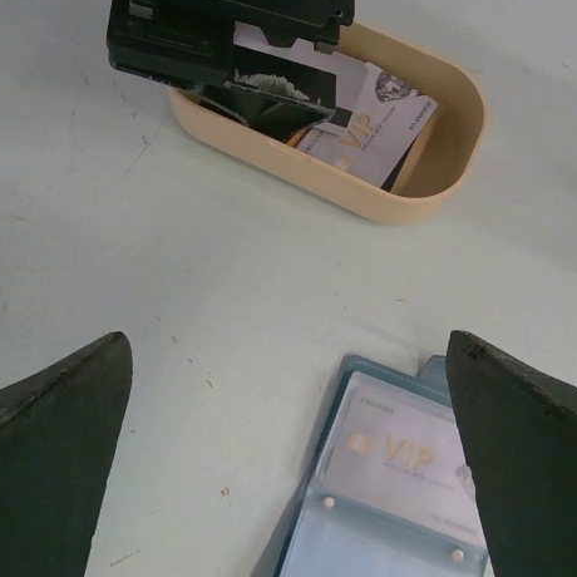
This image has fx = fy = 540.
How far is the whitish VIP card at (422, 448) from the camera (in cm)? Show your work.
Real size ≈ 6.1 cm
Edge pixels: (397, 516), (439, 404)
Apparent size = √((439 − 397)² + (516 − 404)²) = 120 px
Depth = focal length × real size ÷ apparent size = 540 × 6.1 ÷ 120 = 27.4 cm
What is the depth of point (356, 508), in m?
0.27
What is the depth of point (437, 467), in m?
0.28
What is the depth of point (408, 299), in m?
0.32
